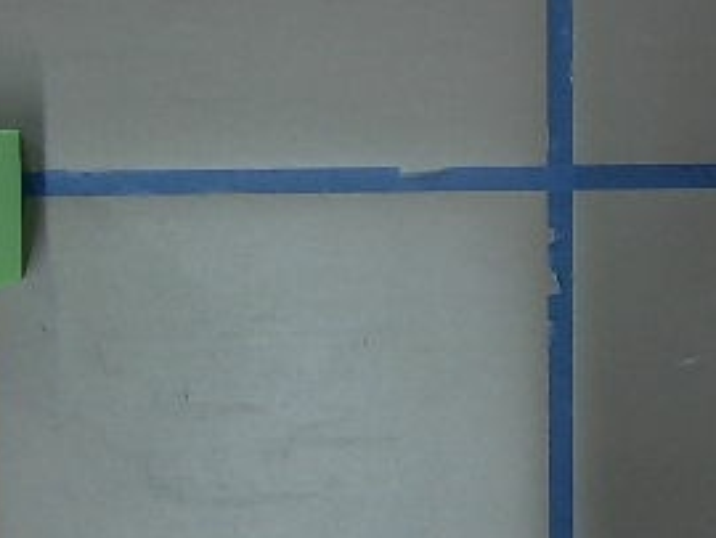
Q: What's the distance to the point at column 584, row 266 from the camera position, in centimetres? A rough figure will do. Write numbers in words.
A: Forty-nine centimetres.
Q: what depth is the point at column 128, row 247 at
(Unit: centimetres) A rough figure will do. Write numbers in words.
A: Fifty-one centimetres.
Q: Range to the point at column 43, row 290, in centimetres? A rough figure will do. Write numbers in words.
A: Fifty-two centimetres.
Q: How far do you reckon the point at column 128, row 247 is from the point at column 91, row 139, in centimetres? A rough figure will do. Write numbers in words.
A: Five centimetres.
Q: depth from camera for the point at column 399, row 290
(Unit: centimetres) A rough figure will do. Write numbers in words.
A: Fifty centimetres.
